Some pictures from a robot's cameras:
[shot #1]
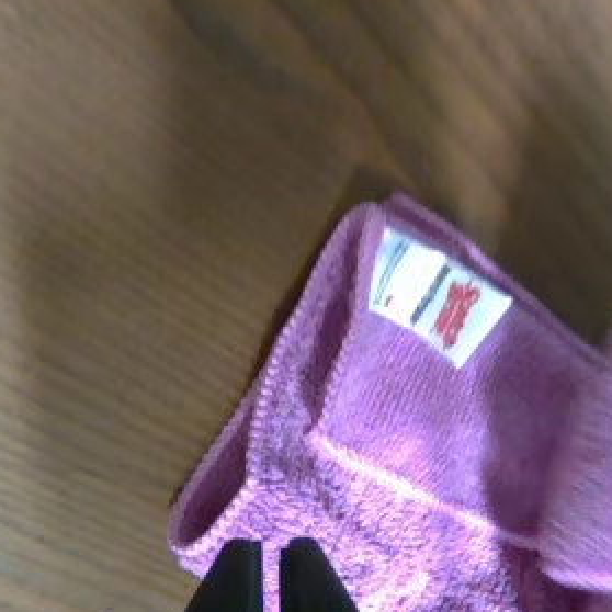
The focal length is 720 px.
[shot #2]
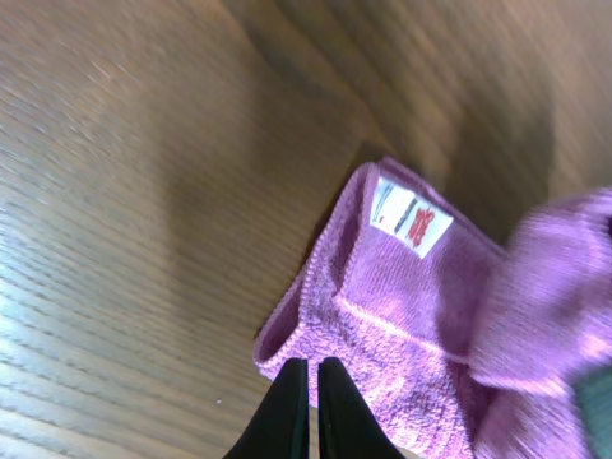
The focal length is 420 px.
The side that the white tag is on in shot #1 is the right.
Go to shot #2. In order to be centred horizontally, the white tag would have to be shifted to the left.
